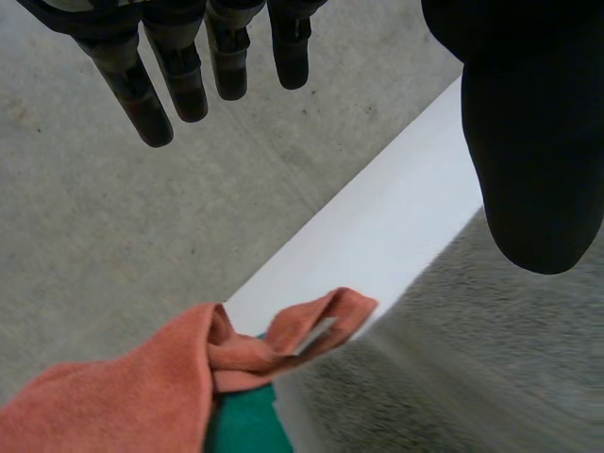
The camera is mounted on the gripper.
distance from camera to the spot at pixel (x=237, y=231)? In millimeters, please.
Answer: 631 millimeters
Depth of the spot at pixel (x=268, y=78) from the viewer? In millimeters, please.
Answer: 638 millimeters
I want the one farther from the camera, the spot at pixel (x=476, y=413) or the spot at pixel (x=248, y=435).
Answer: The spot at pixel (x=248, y=435)
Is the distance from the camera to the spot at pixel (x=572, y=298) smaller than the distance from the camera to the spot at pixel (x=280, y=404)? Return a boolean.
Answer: True
